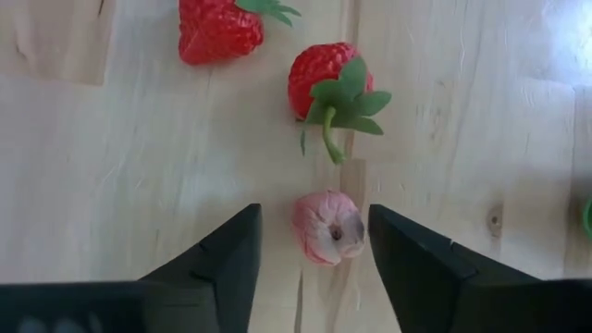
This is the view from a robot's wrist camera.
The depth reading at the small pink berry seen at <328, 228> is 10.1 centimeters.
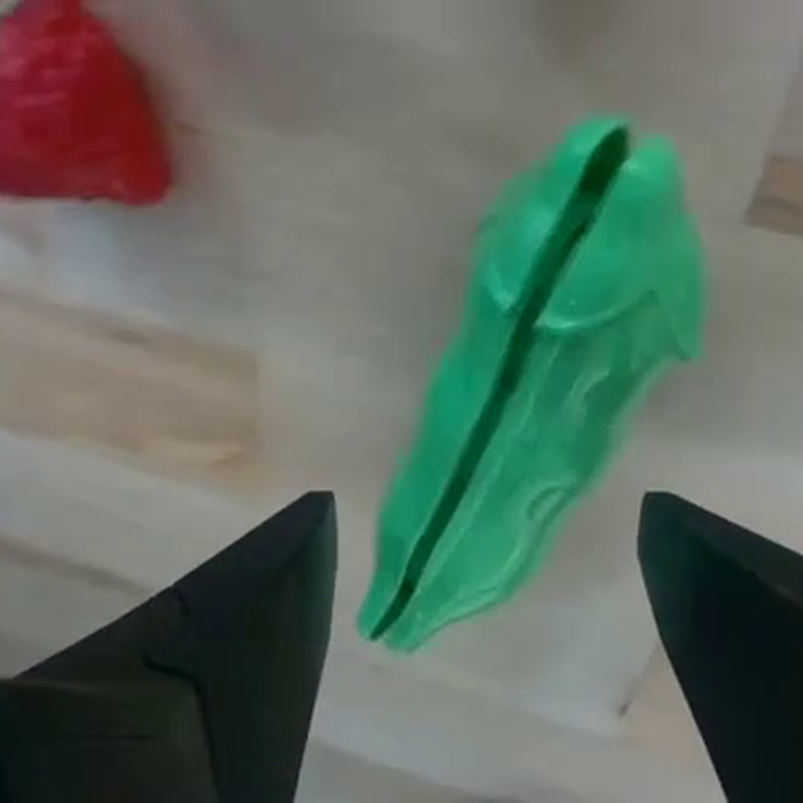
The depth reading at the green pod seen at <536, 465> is 10.5 centimeters.
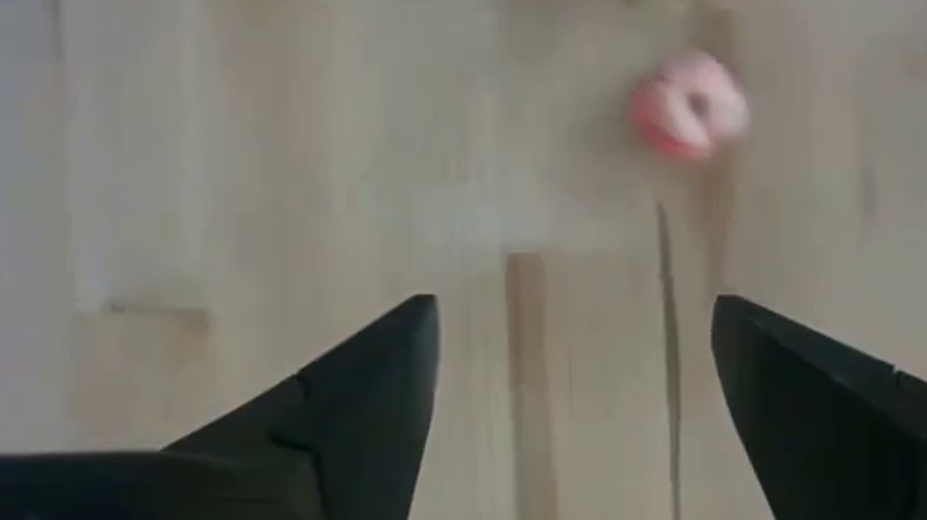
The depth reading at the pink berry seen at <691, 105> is 14.6 centimeters.
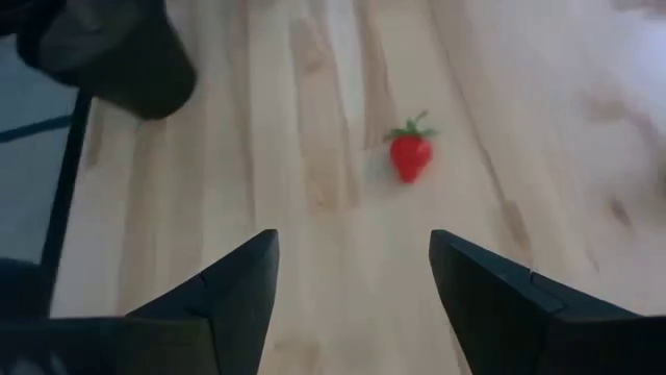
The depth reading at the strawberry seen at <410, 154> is 25.4 centimeters.
